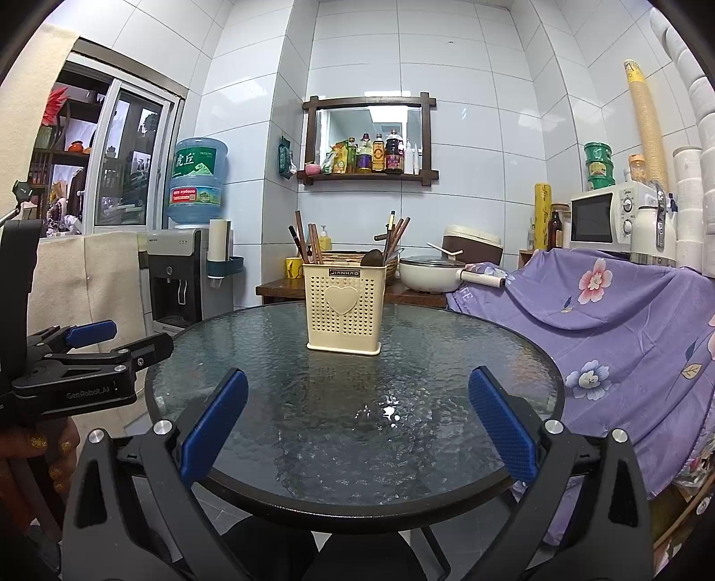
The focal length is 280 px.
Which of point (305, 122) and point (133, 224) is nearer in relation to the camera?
point (133, 224)

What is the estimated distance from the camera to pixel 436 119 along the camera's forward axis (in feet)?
4.294

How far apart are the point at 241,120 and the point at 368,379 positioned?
132.5 centimetres

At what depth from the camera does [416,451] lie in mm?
235

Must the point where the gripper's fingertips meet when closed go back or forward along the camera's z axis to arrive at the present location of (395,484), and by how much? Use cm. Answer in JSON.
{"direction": "forward", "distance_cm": 6.1}

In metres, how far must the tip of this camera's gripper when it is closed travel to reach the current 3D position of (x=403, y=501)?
0.145

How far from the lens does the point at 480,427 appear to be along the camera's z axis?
0.872 ft

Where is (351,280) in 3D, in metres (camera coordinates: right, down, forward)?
(-0.010, -0.013, 0.455)

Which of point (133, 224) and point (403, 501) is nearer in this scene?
point (403, 501)

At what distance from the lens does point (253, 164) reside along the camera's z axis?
43.93 inches

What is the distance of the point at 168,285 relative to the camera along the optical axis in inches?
39.66

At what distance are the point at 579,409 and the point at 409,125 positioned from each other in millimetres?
1535

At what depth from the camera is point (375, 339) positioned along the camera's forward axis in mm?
473

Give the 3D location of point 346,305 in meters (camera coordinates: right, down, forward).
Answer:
(-0.018, 0.030, 0.465)

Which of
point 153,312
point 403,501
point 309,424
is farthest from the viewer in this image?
point 153,312

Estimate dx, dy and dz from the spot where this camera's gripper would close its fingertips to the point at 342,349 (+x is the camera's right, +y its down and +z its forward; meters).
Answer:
(-0.028, 0.073, 0.354)

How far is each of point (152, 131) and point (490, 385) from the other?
61.18 inches

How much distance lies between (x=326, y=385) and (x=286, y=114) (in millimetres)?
1394

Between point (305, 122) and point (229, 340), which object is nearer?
point (229, 340)

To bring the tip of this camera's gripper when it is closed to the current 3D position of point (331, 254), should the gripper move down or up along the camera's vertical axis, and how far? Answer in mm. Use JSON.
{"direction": "up", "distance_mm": 174}

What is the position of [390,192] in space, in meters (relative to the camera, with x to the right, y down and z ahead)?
(0.180, -0.521, 1.428)

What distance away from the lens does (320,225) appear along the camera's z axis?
1517 millimetres

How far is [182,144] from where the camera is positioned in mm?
895

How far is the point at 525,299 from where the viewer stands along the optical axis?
0.847 m

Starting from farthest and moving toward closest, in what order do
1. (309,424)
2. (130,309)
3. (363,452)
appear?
(130,309) > (309,424) > (363,452)

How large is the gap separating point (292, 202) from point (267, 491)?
1.457 meters

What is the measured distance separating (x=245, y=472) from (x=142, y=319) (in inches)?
46.46
